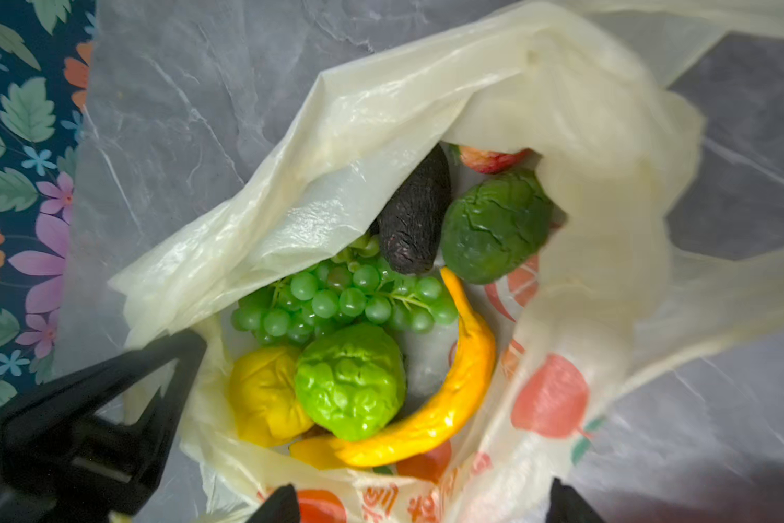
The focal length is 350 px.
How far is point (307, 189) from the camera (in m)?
0.18
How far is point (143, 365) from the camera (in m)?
0.18
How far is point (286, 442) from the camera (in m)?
0.26
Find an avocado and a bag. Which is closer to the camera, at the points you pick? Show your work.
Avocado: pixel (494, 231), depth ≈ 20.1 cm
Bag: pixel (529, 77), depth ≈ 11.7 cm
Compare the depths: 11.7 < 20.1
Closer: bag
